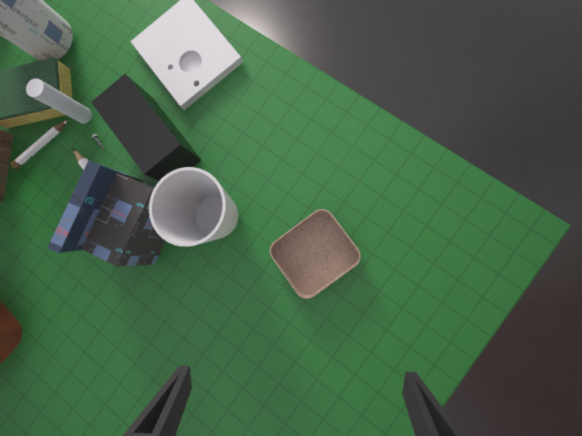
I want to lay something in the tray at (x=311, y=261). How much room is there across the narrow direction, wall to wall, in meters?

0.072

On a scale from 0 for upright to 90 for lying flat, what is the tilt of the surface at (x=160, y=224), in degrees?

9

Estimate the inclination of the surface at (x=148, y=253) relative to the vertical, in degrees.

0

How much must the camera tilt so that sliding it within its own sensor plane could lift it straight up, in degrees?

80

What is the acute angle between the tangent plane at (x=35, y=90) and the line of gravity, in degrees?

90

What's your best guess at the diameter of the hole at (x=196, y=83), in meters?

0.008

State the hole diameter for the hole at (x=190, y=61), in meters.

0.030

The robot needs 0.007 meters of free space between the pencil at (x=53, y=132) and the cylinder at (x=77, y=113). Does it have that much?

yes

